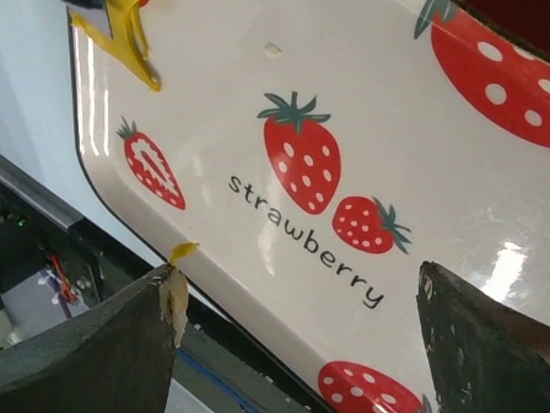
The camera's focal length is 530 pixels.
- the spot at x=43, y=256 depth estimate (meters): 0.551
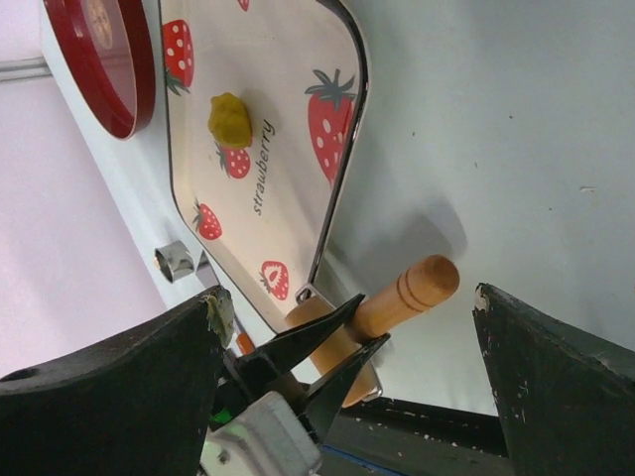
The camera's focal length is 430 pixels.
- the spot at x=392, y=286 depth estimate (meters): 0.278
